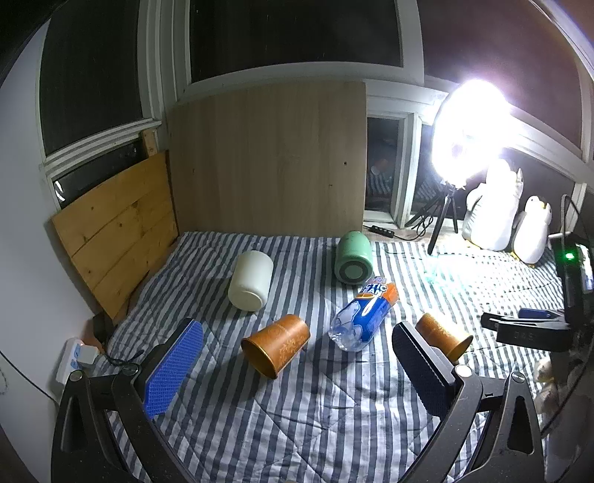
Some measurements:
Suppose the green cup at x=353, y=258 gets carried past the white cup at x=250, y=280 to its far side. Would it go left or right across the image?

left

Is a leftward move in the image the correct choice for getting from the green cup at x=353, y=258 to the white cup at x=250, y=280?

yes

